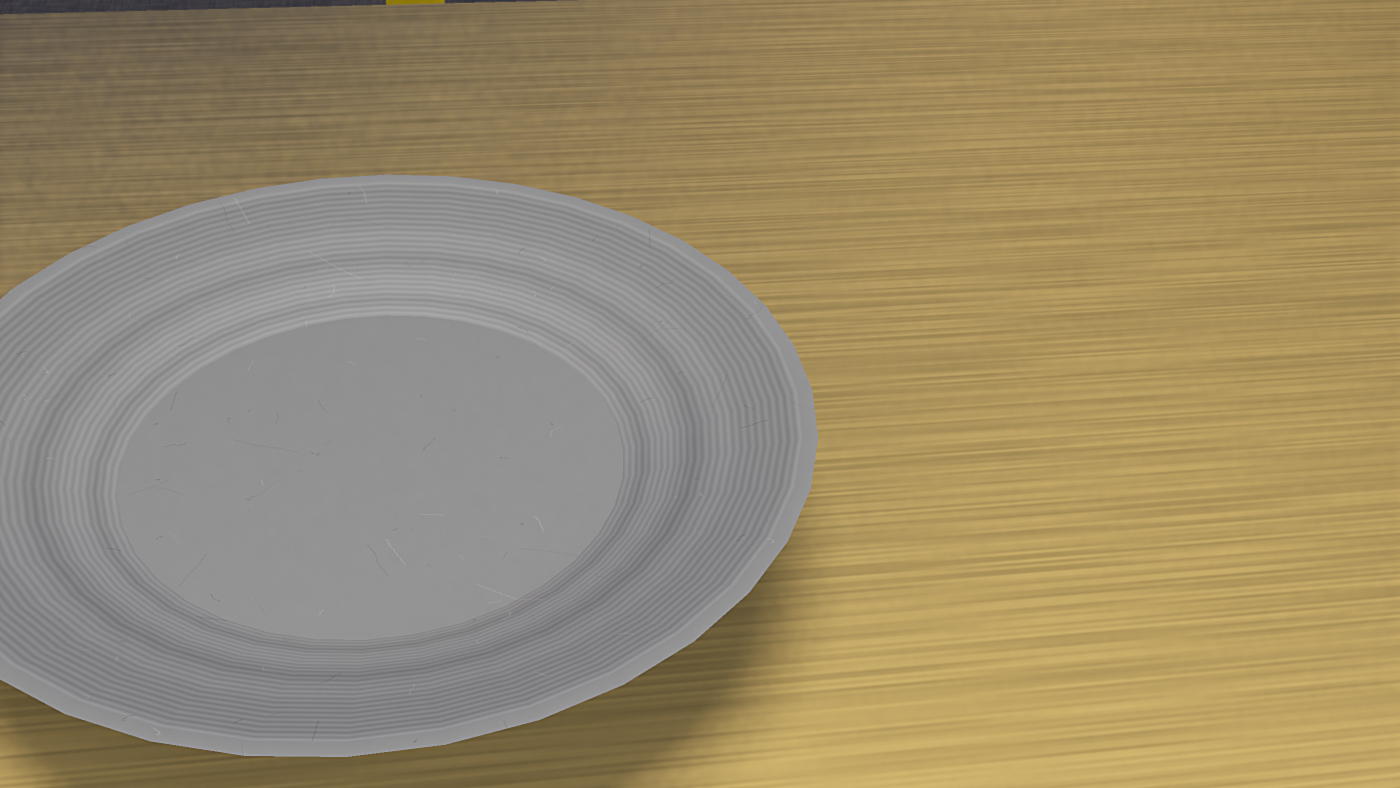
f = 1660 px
What is the distance between the camera and pixel 347,674 (centimetres)?
The depth is 28.8 cm.
the plate at 381,464 vs pixel 1054,58, which is further away
That would be pixel 1054,58.
how far apart the plate at 381,464 and pixel 347,674
[centimetres]
Estimated: 6.4 cm.
Along the viewing direction, how far away is pixel 469,388 (centimetres)?
About 36.3 cm from the camera.
Which is further off, pixel 592,229 or pixel 270,538?
The farther one is pixel 592,229.
